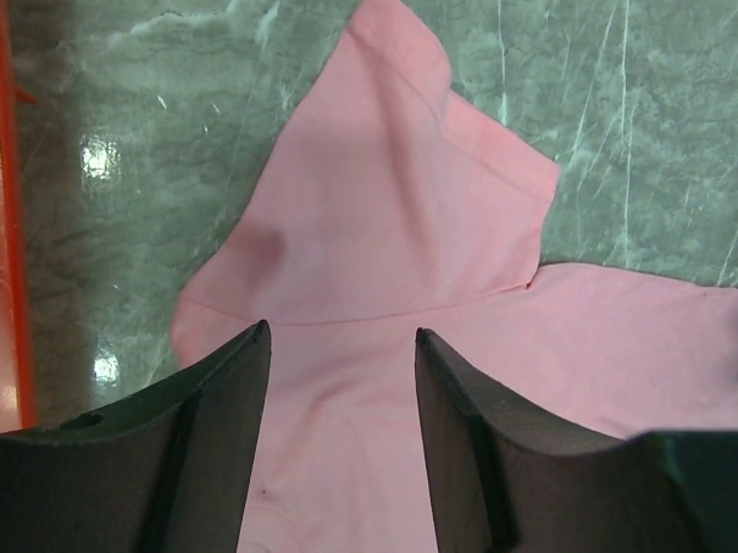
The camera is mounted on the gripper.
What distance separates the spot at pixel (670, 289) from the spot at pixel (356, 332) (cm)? 26.5 centimeters or so.
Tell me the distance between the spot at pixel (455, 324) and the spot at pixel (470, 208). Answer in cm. They're about 7.2 centimeters apart.
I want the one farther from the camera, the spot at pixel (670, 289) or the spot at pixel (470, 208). The spot at pixel (670, 289) is deeper.
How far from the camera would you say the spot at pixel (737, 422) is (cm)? Its depth is about 45.0 centimeters.
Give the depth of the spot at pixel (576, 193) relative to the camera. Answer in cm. 31.7 centimeters from the camera.
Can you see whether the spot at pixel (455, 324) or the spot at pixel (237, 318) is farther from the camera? I think the spot at pixel (455, 324).
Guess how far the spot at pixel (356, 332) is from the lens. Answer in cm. It's about 27.1 centimeters away.
